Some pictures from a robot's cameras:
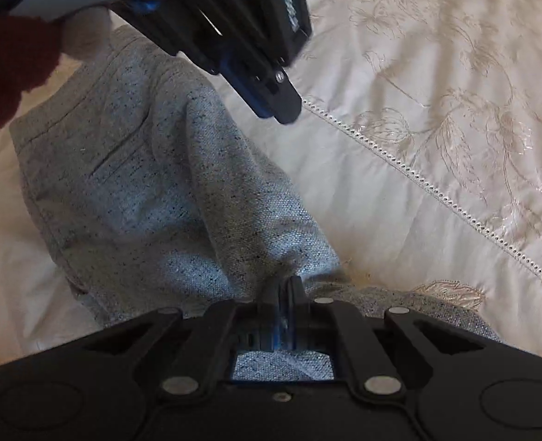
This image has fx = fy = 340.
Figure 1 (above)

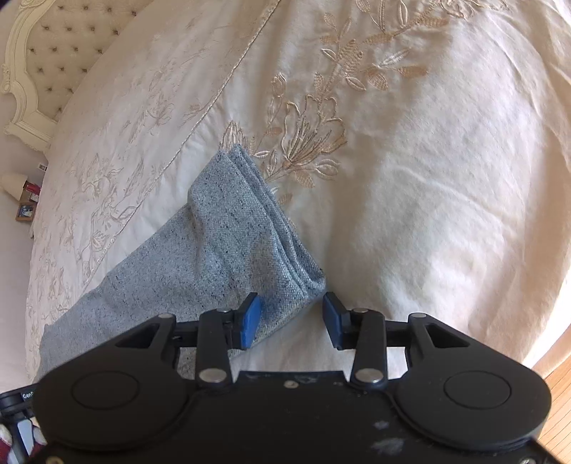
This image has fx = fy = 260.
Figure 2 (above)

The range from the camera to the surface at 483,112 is 10 centimeters.
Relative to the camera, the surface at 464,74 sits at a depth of 10 centimeters.
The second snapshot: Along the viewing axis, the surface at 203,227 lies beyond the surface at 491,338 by 7 centimeters.
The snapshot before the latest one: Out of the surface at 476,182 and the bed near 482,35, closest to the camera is the surface at 476,182.
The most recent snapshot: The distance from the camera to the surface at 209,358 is 6 centimeters.
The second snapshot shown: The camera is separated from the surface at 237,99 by 22 centimeters.
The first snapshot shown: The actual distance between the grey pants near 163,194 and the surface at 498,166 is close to 26 centimeters.
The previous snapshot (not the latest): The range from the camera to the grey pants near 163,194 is 22 centimeters.
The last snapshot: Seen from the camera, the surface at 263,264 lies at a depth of 16 centimeters.
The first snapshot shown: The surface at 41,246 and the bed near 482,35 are 53 centimeters apart.
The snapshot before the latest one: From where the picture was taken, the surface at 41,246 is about 21 centimeters away.
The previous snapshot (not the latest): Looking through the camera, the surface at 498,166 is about 24 centimeters away.
